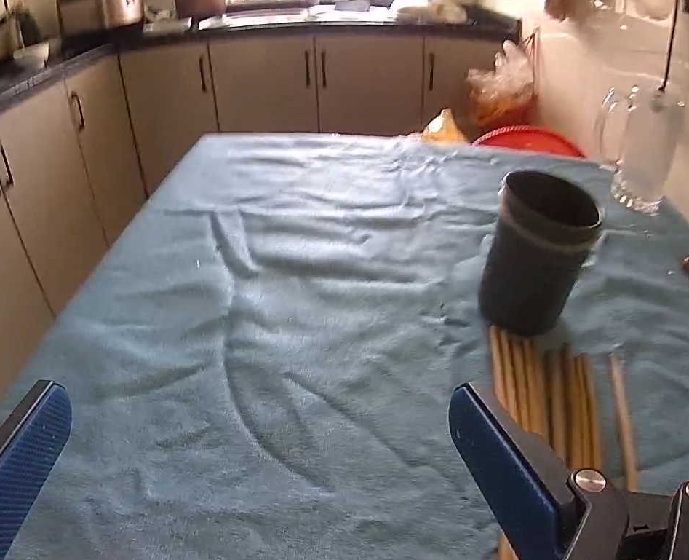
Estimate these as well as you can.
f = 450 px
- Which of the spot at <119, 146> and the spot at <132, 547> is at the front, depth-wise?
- the spot at <132, 547>
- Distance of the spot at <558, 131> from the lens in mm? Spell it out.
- one thousand one hundred twenty millimetres
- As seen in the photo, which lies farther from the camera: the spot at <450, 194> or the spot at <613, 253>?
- the spot at <450, 194>
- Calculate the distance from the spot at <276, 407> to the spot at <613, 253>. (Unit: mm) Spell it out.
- three hundred eighty-five millimetres
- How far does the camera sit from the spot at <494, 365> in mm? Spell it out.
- three hundred eight millimetres
